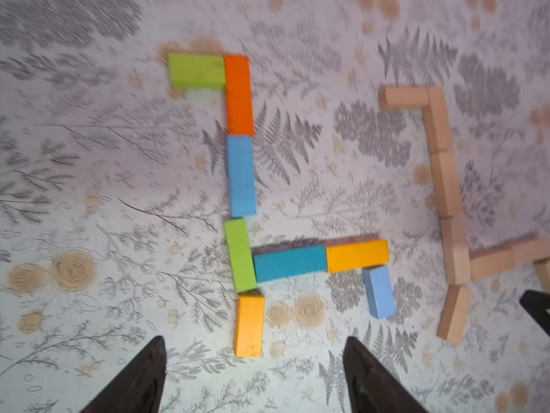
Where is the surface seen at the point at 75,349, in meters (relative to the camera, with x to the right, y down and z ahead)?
(-0.193, 0.129, 0.202)

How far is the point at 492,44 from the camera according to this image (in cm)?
40.9

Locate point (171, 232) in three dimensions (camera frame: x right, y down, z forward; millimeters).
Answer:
(-111, 26, 237)

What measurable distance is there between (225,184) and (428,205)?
0.947 feet

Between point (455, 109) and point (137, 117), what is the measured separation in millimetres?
441

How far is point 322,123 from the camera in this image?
0.995 feet

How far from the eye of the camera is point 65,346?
20.0 cm

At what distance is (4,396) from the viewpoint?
182 millimetres

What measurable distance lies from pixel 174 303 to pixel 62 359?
10.9 cm

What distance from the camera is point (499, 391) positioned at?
0.366 m

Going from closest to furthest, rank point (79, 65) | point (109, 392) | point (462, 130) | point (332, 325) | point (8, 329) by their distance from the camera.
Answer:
point (109, 392), point (8, 329), point (79, 65), point (332, 325), point (462, 130)

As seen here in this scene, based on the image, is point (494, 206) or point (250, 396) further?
point (494, 206)

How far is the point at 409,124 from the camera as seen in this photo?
0.346 metres

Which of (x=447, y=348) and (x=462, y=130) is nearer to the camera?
(x=447, y=348)

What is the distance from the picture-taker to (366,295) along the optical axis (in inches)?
12.09

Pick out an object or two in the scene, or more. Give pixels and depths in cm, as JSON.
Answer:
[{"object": "yellow leg block", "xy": [249, 327], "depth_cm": 24.3}, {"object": "coloured giraffe", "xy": [290, 263], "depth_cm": 26.3}, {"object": "counter", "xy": [42, 214], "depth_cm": 20.2}]

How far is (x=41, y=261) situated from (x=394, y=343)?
414 mm

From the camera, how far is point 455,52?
38.3cm
